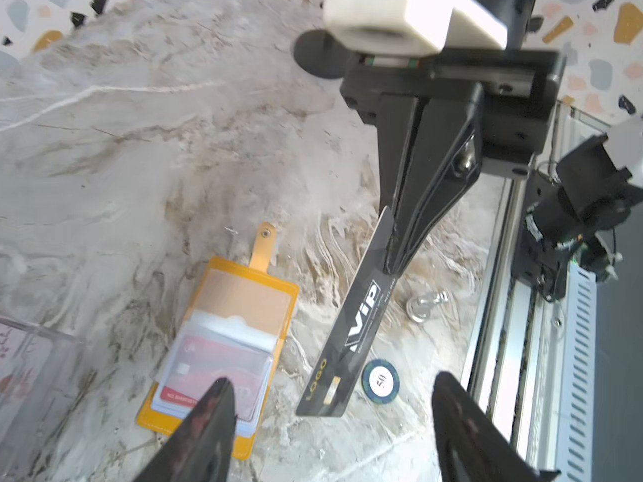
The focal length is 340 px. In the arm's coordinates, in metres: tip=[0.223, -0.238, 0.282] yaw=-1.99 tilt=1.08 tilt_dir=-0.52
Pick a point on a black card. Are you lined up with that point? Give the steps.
Black card: at (356, 330)
Going straight down, the gripper lands at: (277, 440)
Error right in the picture ≈ 0.021 m
Error up in the picture ≈ 0.031 m
Picture right, in the arm's axes = (cos(yaw), sin(yaw)) = (cos(-1.99), sin(-1.99)) = (-0.407, -0.913)
Picture up, in the arm's axes = (-sin(yaw), cos(yaw)) = (0.913, -0.407)
Move = error right × picture right + error up × picture up = 0.021 × (-0.407, -0.913) + 0.031 × (0.913, -0.407) = (0.020, -0.032) m
Target = tip + move = (0.223, -0.238) + (0.020, -0.032) = (0.243, -0.270) m
Length of the move = √(0.020² + (-0.032)²) = 0.038 m
Lined up (within 0.02 m)? 0.038 ≥ 0.02, so no
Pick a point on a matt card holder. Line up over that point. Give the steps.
Matt card holder: at (245, 289)
Going straight down, the gripper lands at: (277, 440)
Error right in the picture ≈ -0.045 m
Error up in the picture ≈ 0.129 m
Picture right, in the arm's axes = (cos(yaw), sin(yaw)) = (cos(-1.99), sin(-1.99)) = (-0.407, -0.913)
Picture up, in the arm's axes = (-sin(yaw), cos(yaw)) = (0.913, -0.407)
Move = error right × picture right + error up × picture up = -0.045 × (-0.407, -0.913) + 0.129 × (0.913, -0.407) = (0.136, -0.011) m
Target = tip + move = (0.223, -0.238) + (0.136, -0.011) = (0.359, -0.249) m
Length of the move = √(0.136² + (-0.011)²) = 0.136 m
Lined up already (within 0.02 m)? 0.136 ≥ 0.02, so no
